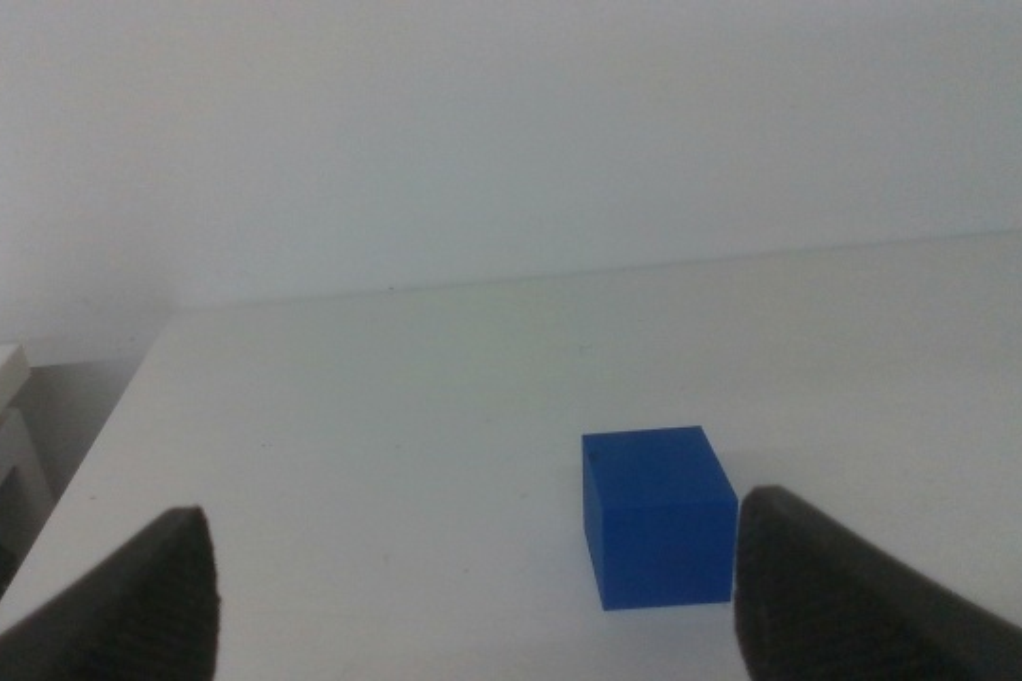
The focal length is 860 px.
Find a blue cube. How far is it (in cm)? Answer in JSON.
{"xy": [663, 515], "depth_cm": 32.5}
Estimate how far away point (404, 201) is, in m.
0.623
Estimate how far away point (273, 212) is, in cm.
62.5
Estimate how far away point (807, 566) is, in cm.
9.7
